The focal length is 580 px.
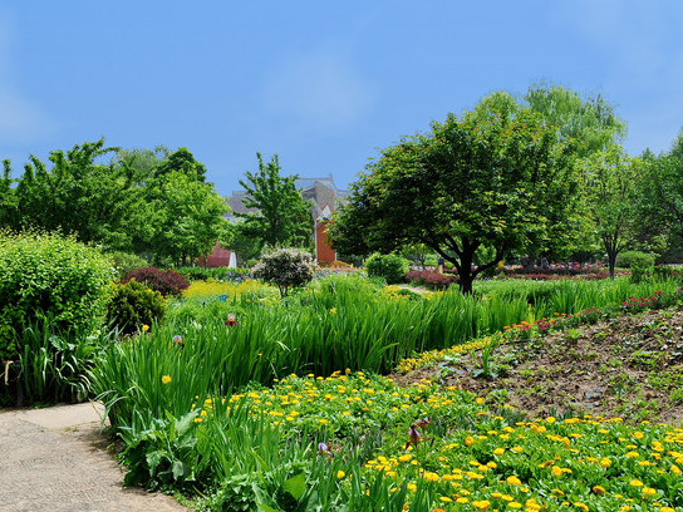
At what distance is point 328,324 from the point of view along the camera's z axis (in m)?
6.46

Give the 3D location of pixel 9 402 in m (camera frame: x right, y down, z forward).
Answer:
(-3.46, 1.52, 5.99)

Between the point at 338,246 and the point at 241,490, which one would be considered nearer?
the point at 241,490

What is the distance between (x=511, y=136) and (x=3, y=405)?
485 inches

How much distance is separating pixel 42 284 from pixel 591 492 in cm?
523

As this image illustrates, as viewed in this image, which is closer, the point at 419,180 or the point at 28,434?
the point at 28,434

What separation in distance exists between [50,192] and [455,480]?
16817 millimetres

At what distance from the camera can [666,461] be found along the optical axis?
3.45 meters

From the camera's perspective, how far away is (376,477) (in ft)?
8.62

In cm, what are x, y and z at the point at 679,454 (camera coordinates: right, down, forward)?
(199, 117, 342)

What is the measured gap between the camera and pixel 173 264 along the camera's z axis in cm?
3361

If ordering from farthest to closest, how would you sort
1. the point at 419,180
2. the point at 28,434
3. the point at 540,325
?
1. the point at 419,180
2. the point at 540,325
3. the point at 28,434

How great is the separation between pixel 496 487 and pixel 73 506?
7.71 feet

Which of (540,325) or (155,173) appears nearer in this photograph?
(540,325)

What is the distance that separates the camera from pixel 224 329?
5521 millimetres

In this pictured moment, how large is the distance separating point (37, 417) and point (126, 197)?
1411 cm

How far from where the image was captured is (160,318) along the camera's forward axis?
8.51m

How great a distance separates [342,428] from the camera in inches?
168

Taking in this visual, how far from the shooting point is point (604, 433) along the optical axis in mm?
4027

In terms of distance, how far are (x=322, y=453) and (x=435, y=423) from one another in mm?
1209

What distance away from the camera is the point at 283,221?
3168cm

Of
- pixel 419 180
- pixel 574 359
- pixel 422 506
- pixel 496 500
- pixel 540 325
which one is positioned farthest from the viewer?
pixel 419 180

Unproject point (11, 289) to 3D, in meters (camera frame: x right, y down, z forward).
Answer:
(-3.37, 0.34, 5.90)
